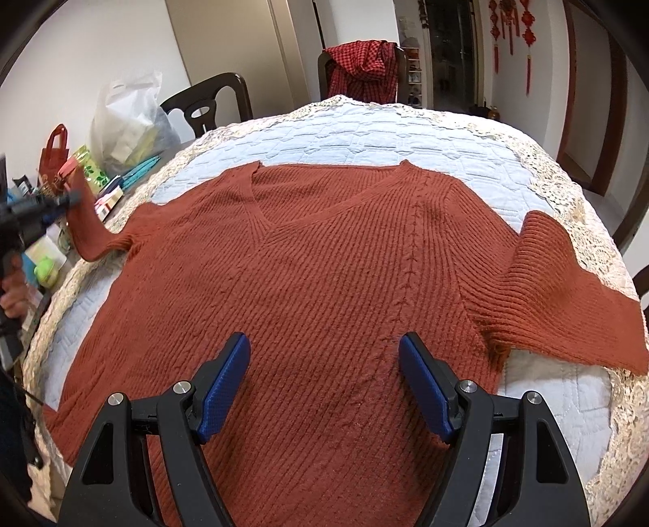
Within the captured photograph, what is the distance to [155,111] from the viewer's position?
58.6 centimetres

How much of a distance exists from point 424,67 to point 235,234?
327.1 centimetres

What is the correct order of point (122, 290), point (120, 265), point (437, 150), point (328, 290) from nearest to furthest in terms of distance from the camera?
point (328, 290) < point (122, 290) < point (120, 265) < point (437, 150)

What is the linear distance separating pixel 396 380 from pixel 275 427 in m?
0.066

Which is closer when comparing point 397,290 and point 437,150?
point 397,290

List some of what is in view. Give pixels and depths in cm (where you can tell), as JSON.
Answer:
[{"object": "quilted table cover", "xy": [364, 133], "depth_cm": 33.1}, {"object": "white plastic bag", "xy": [130, 121]}, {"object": "rust-orange knit V-neck sweater", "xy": [325, 275], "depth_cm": 16.5}, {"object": "red checked cloth", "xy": [362, 68], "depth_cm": 66.5}, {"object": "sleeve", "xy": [93, 236]}]

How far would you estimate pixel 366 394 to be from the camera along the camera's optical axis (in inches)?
4.46

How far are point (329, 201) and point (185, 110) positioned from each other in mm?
872

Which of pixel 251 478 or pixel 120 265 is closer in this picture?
pixel 251 478

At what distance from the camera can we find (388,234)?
0.180 m

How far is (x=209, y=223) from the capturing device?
236 millimetres

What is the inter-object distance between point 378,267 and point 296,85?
1.079 metres

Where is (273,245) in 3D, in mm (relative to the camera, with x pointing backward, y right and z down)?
(-196, -38, -21)

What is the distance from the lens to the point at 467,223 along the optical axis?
17.4 centimetres

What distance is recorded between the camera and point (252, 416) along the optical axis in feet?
0.369

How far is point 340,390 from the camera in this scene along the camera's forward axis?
0.116 m

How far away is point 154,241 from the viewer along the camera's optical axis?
0.756 feet

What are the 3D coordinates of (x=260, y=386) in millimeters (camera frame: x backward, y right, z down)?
(-123, -33, 62)
